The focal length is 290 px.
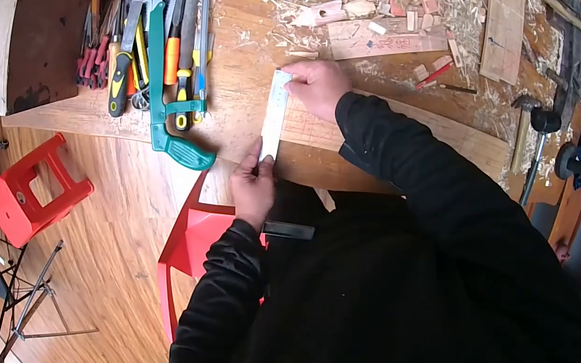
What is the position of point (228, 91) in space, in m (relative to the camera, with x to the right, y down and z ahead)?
(-0.105, -0.153, 0.466)

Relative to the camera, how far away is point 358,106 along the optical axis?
35.8 cm

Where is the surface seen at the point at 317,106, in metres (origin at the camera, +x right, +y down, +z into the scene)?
(0.037, -0.104, 0.389)

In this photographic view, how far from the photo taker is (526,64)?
0.457 metres

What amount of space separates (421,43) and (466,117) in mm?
185

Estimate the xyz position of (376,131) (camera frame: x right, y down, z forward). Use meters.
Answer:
(0.104, -0.060, 0.337)

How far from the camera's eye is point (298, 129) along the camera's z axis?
0.486 metres

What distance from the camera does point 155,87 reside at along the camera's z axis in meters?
0.416

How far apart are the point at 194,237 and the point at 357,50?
73.1 centimetres

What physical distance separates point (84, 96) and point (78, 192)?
3.288 ft

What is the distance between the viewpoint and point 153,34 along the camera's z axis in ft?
1.269

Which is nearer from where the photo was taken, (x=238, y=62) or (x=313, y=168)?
(x=238, y=62)

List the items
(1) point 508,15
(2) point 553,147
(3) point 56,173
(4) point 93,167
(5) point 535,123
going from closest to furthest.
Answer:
(1) point 508,15
(5) point 535,123
(2) point 553,147
(3) point 56,173
(4) point 93,167

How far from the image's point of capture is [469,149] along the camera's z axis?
0.519m

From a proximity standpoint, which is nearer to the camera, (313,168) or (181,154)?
(181,154)

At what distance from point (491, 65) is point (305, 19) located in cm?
38.6

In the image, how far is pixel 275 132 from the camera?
0.485 metres

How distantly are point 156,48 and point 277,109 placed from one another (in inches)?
9.03

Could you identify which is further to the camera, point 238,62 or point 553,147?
point 553,147

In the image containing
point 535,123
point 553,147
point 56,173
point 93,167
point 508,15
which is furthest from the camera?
point 93,167

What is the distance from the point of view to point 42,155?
108.6 centimetres

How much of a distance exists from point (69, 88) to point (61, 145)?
41.24 inches

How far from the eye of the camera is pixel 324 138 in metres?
0.493
